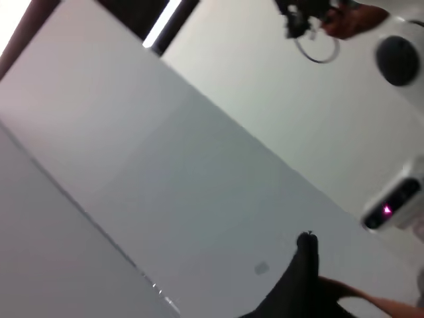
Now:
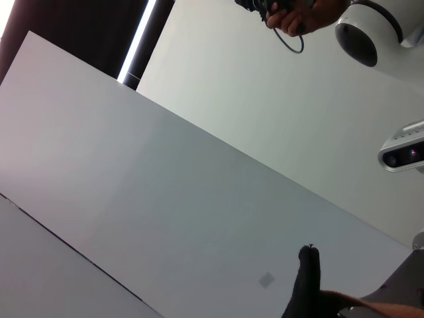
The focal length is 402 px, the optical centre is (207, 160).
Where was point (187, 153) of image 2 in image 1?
[206, 134]
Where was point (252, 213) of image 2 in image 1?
[260, 203]
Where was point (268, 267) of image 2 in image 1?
[266, 257]
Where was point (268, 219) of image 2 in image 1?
[274, 211]
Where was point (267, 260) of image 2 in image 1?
[266, 250]
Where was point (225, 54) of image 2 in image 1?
[250, 45]
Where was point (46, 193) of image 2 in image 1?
[61, 149]
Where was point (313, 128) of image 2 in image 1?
[324, 133]
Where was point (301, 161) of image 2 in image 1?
[306, 163]
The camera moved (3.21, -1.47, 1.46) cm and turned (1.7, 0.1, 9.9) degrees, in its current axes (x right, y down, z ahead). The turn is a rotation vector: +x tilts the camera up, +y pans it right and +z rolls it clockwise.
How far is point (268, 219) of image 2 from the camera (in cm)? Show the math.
In image 1: (274, 211)
Lens distortion: small
Without the rotation = (274, 211) rotated by (-1.7, -0.1, -9.9) degrees = (282, 211)
Parallax in x = 282 - 268 = 14 px
Pixels from centre = 282 - 207 = 75 px
Depth = (focal length × move right - pixels from centre × move ahead) / parallax = (402 × 3.21 - 75 × 1.46) / 14 = (1290.42 - 109.5) / 14 = 1180.92 / 14 = 84.4 cm
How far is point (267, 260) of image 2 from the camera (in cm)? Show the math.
In image 1: (266, 250)
Lens distortion: small
Without the rotation = (266, 250) rotated by (-1.7, -0.1, -9.9) degrees = (281, 251)
Parallax in x = 281 - 267 = 14 px
Pixels from centre = 281 - 207 = 74 px
Depth = (focal length × move right - pixels from centre × move ahead) / parallax = (402 × 3.21 - 74 × 1.46) / 14 = (1290.42 - 108.04) / 14 = 1182.38 / 14 = 84.5 cm
